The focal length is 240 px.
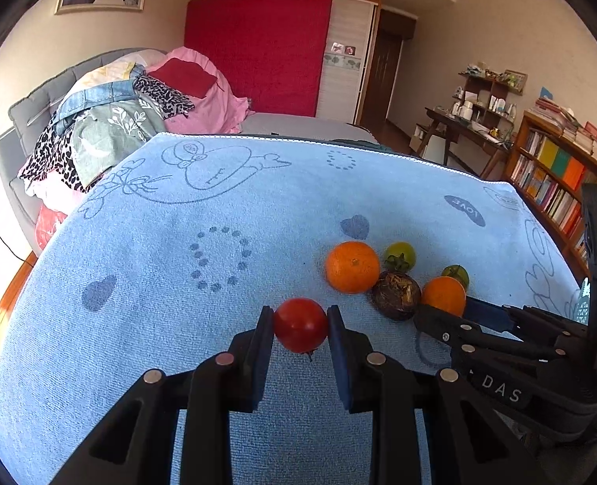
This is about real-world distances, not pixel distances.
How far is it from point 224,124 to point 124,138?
2.934 feet

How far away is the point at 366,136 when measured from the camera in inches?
71.20

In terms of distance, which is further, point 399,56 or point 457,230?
point 399,56

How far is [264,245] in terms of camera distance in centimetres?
20.1

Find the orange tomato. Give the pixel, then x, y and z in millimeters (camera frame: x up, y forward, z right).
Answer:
(444, 295), at (-38, 152, 107)

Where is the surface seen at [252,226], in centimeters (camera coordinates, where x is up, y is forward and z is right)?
(1.4, 21.6, -4.2)

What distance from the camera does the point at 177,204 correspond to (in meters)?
0.225

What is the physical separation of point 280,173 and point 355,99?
10.793 ft

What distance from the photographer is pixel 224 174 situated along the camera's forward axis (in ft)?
0.898

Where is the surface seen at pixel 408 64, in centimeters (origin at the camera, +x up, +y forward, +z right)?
(352.8, 346.8, 214.1)

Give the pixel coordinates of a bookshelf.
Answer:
(555, 176)

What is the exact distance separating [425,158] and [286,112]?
175.9 centimetres

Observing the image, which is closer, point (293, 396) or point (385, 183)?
point (293, 396)

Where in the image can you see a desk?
(465, 129)

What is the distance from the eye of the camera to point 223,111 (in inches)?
54.50

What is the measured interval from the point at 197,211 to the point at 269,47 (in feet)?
9.829

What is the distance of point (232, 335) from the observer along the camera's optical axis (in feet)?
0.465

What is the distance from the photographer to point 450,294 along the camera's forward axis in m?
0.151

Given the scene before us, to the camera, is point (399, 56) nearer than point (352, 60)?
No

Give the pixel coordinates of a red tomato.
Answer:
(301, 325)

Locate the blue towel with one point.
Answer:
(224, 211)

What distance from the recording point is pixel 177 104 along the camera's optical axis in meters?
0.904
